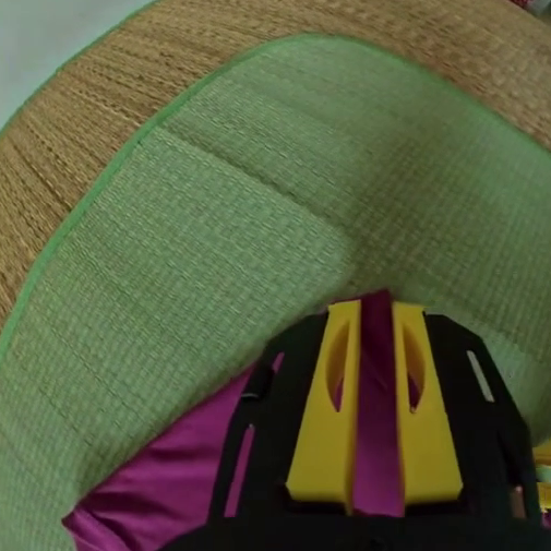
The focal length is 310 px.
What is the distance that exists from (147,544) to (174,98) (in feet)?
1.265

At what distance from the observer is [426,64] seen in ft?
0.913

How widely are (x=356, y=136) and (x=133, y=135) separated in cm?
21.1

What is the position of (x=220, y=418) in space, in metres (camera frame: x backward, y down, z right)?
(-0.186, 0.089, -0.039)

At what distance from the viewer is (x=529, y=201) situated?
0.210 m

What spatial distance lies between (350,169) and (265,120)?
0.091m

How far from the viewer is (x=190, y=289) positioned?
0.733 feet

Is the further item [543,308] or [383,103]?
[383,103]

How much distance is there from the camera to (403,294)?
0.654 feet

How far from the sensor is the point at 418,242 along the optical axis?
21.1 centimetres

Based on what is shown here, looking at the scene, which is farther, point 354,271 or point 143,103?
point 143,103

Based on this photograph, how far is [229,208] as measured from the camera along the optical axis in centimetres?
23.8

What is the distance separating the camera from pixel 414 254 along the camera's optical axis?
20.8cm

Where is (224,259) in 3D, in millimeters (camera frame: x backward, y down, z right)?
(-226, -12, -37)

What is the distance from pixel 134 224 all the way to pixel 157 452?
0.557ft

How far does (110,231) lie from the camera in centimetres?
24.9

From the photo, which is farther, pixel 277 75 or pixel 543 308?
pixel 277 75

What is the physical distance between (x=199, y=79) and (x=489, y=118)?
12.02 inches

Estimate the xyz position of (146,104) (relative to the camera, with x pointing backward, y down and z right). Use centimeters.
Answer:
(-29.5, -17.7, -14.5)

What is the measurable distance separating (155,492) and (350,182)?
272 mm

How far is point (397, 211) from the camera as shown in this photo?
0.723 feet
